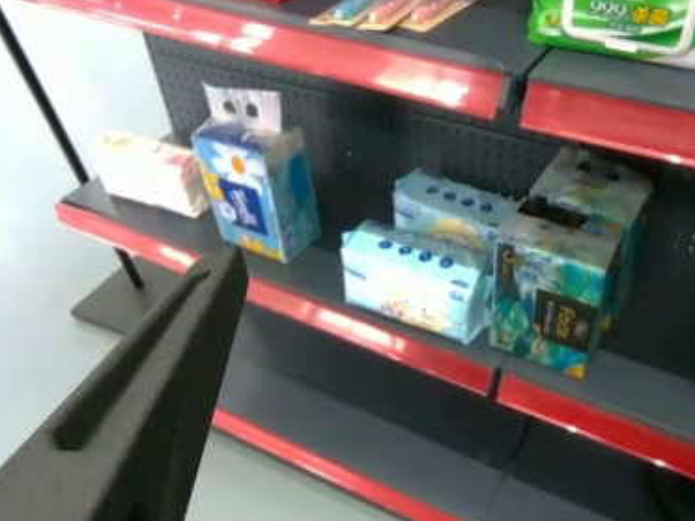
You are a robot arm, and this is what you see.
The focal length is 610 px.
Operator: Out of the spot at pixel (372, 28) and the spot at pixel (83, 215), which is closer in?
A. the spot at pixel (372, 28)
B. the spot at pixel (83, 215)
Robot: A. the spot at pixel (372, 28)
Operator: quick q: the spot at pixel (462, 505) under 64 cm from the cam?
A. No
B. Yes
Robot: A. No
Operator: What's the distance between the spot at pixel (83, 215) and the spot at pixel (664, 23)?
A. 49 cm
B. 95 cm
C. 351 cm
D. 182 cm
Robot: B. 95 cm
Operator: what depth is the spot at pixel (664, 23) at
A. 12 cm
B. 6 cm
C. 24 cm
D. 49 cm
Robot: D. 49 cm
Operator: Estimate depth: the spot at pixel (447, 122).
A. 91 cm
B. 144 cm
Robot: A. 91 cm
Operator: Which of these two is further from the camera: the spot at pixel (299, 450), the spot at pixel (283, 159)?
A. the spot at pixel (283, 159)
B. the spot at pixel (299, 450)
Robot: B. the spot at pixel (299, 450)
Operator: How far off is the spot at pixel (283, 159) from the spot at pixel (447, 122)?
A. 12 cm
B. 25 cm
C. 108 cm
D. 52 cm
Robot: B. 25 cm
